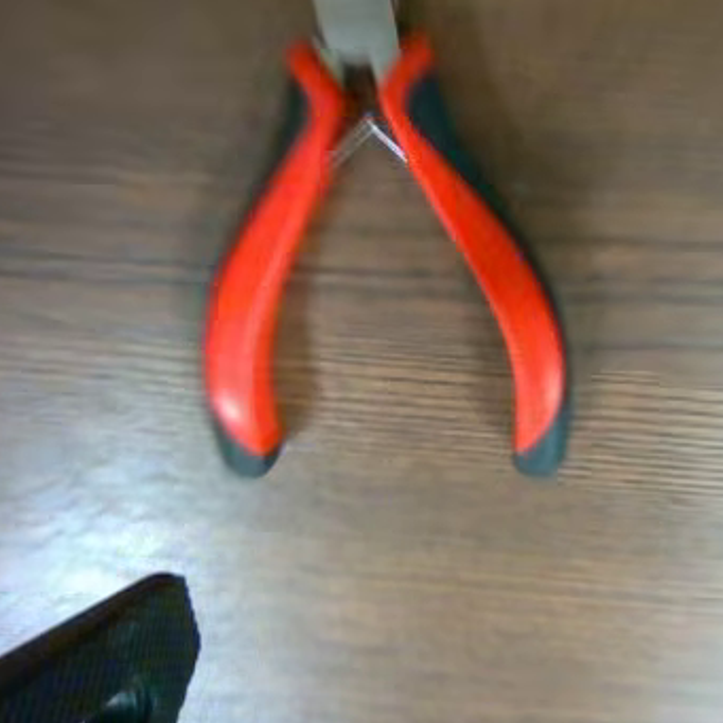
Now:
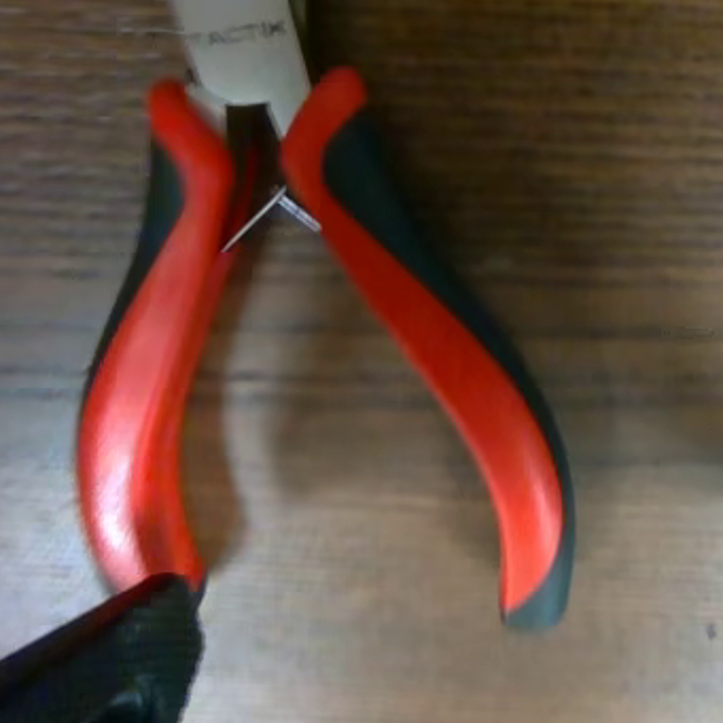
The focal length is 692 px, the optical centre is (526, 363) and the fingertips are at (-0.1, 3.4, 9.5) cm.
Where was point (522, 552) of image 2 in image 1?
[532, 409]
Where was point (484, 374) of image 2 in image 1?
[517, 270]
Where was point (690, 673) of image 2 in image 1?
[659, 536]
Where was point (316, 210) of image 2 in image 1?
[402, 141]
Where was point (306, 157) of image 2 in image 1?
[397, 101]
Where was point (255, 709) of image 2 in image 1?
[314, 565]
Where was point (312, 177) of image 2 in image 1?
[401, 116]
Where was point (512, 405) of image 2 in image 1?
[535, 295]
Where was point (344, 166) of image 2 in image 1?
[424, 108]
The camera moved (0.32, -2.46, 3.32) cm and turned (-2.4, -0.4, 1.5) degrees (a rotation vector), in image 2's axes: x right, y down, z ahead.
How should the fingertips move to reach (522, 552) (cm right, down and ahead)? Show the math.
Match in image 1: (532, 409)
Lens distortion: small
With the camera's turn undone = (532, 409) rotated by (2.4, 0.4, -1.5) degrees = (538, 380)
Disparity in y = 380 - 552 = -172 px
Pixels from centre = 380 - 363 = 17 px
Depth = (focal length × move down - pixels from centre × move ahead) / disparity = (692 × (-2.46) - 17 × 3.32) / (-172) = (-1702.32 - 56.44) / (-172) = -1758.76 / (-172) = 10.2 cm
Right of the camera = (x - centre x) × depth / focal length = (522 - 526) × 10.2 / 692 = -0.1 cm
Down from the camera = (y - centre y) × depth / focal length = (552 - 363) × 10.2 / 692 = 2.8 cm
Offset = (right, down, depth) - fingertips = (-0.1, 2.8, 10.2) - (-0.1, 3.4, 9.5) = (0.0, -0.6, 0.7) cm
Would the fingertips close on that exact spot? maybe
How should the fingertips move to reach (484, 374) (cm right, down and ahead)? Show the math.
Match in image 1: (517, 270)
Lens distortion: small
With the camera's turn undone = (517, 270) rotated by (2.4, 0.4, -1.5) degrees = (519, 241)
Disparity in y = 241 - 374 = -133 px
Pixels from centre = 241 - 363 = -122 px
Depth = (focal length × move down - pixels from centre × move ahead) / disparity = (692 × (-2.46) - (-122) × 3.32) / (-133) = (-1702.32 - (-405.04)) / (-133) = -1297.28 / (-133) = 9.8 cm
Right of the camera = (x - centre x) × depth / focal length = (484 - 526) × 9.8 / 692 = -0.6 cm
Down from the camera = (y - centre y) × depth / focal length = (374 - 363) × 9.8 / 692 = 0.2 cm
Offset = (right, down, depth) - fingertips = (-0.6, 0.2, 9.8) - (-0.1, 3.4, 9.5) = (-0.5, -3.2, 0.3) cm
Would the fingertips close on that exact spot? no
